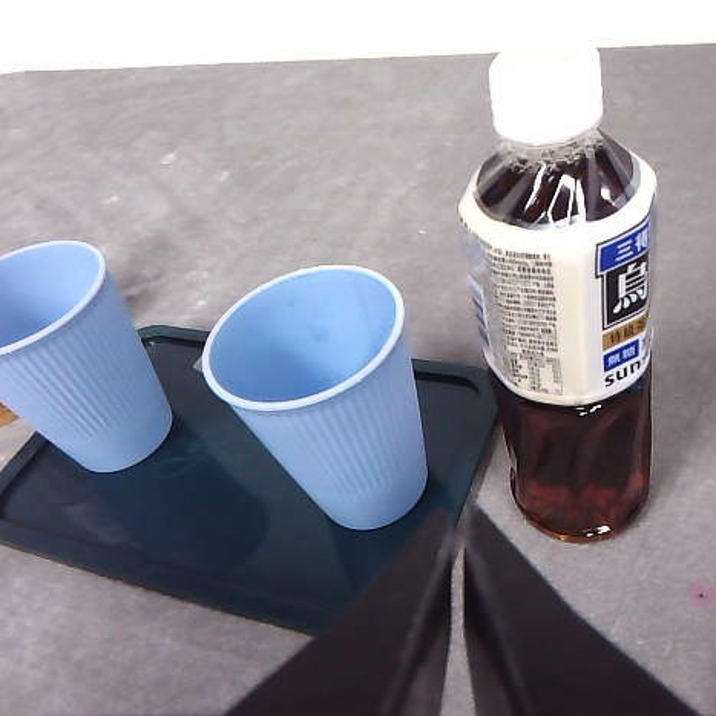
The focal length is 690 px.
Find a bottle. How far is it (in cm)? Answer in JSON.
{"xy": [555, 210], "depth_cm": 19.4}
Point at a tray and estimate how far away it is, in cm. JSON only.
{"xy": [204, 525], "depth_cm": 34.7}
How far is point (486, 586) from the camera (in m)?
0.092
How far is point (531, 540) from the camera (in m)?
0.318
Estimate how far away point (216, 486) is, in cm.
36.2
